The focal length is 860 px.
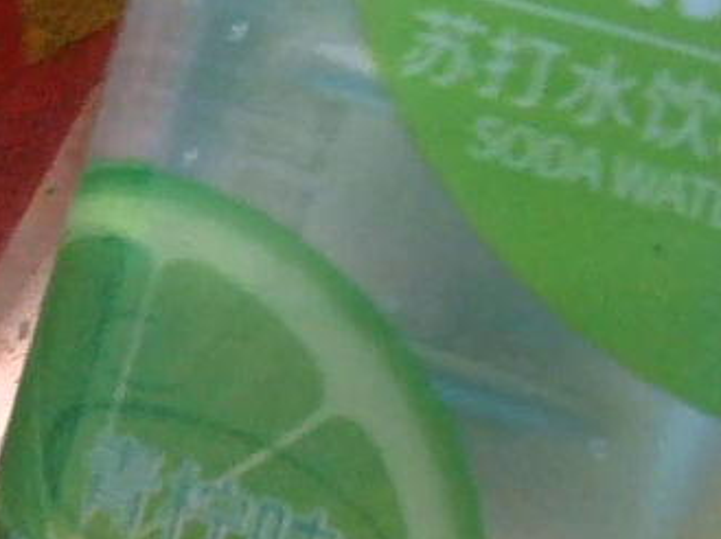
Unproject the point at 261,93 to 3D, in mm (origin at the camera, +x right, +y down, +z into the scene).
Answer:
(-7, -13, 60)

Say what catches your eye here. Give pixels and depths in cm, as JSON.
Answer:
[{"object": "green-label bottle", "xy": [513, 231], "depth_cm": 5.8}]

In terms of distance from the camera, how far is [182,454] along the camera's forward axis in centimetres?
6.2

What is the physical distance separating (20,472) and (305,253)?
0.030m

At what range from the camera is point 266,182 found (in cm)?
6.0

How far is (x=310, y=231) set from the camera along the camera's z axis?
5.9cm

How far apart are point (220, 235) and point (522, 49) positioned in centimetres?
2.5

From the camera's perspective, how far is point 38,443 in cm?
6.7

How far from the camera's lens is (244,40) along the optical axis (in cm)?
6.0

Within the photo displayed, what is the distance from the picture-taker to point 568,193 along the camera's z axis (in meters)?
0.058

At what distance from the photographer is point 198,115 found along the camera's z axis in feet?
0.202

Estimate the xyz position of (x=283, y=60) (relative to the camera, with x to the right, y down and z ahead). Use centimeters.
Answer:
(-0.5, -1.5, 6.0)

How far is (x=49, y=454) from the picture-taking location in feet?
0.217

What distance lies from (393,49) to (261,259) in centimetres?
1.7
